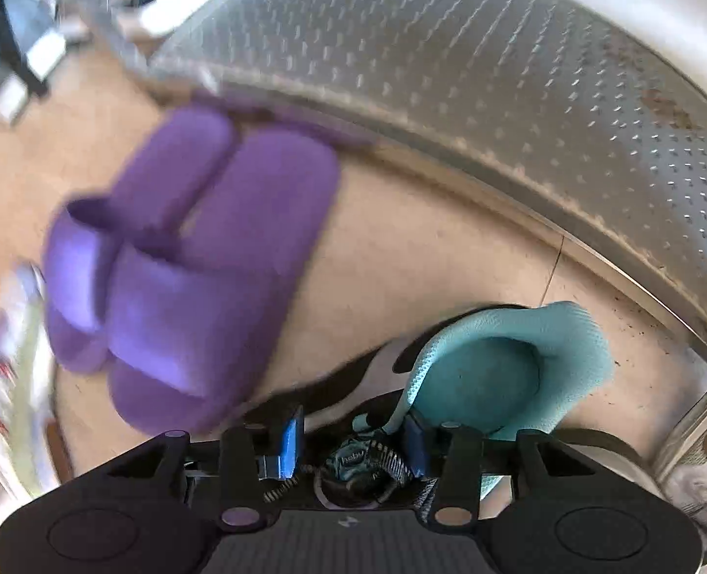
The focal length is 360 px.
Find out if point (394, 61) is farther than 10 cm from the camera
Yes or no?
Yes.
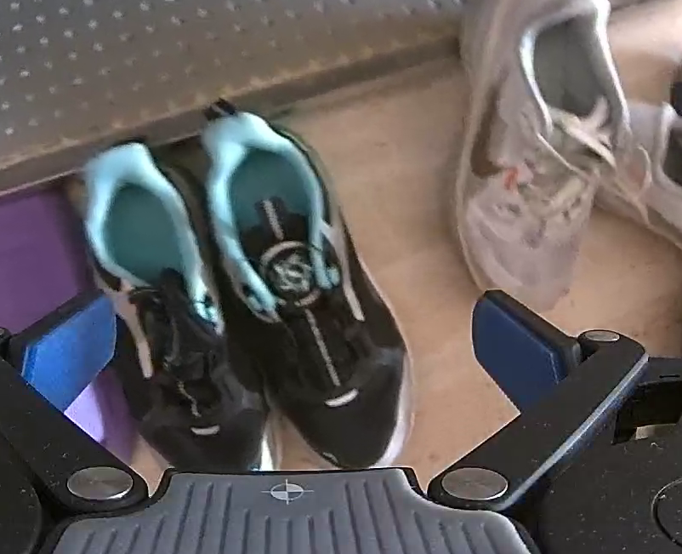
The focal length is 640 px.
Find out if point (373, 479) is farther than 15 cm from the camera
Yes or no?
No.
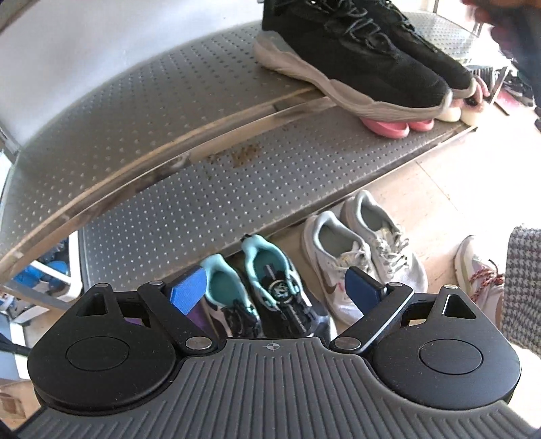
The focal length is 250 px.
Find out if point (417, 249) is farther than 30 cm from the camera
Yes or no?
Yes.
